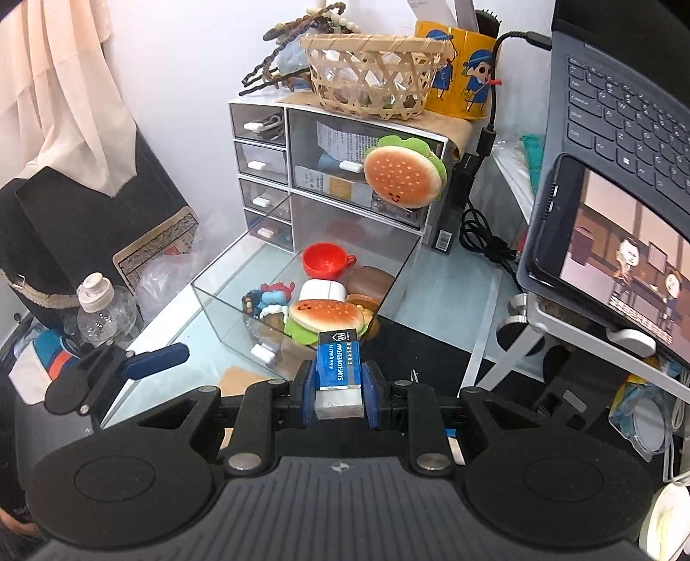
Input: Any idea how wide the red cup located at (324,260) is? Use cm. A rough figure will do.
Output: Approximately 6 centimeters.
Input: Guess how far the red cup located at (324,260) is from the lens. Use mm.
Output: Approximately 343 millimeters.
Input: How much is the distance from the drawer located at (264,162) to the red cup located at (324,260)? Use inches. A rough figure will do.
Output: Approximately 5 inches.
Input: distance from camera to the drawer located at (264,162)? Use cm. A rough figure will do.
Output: Approximately 31 centimeters.
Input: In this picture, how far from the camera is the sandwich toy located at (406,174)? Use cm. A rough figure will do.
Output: Approximately 21 centimeters.
